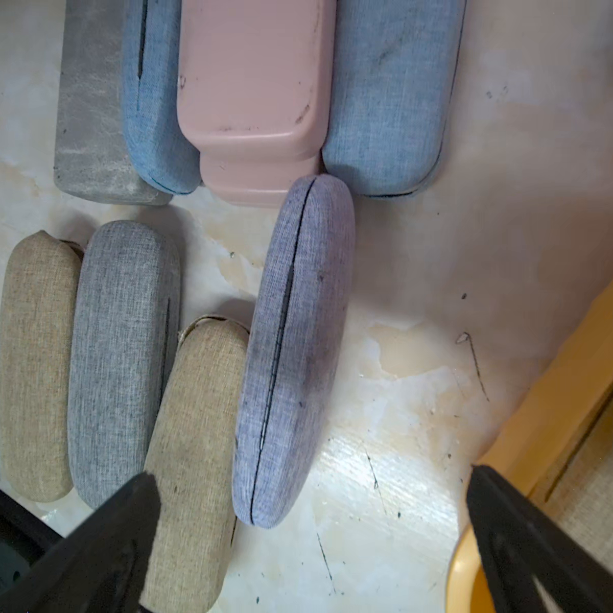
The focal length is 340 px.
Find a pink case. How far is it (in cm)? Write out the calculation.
Pixel: (256, 47)
Edge pixels: (178, 97), (329, 104)
Size in the image = √((329 - 178)² + (104 - 97)²) = 151 px
True size ≈ 7.1 cm
Depth = focal length · true size / size in the image = 340 · 7.1 / 151 = 16.0 cm
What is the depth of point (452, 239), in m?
0.188
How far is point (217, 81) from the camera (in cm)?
15.7
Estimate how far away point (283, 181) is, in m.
0.181
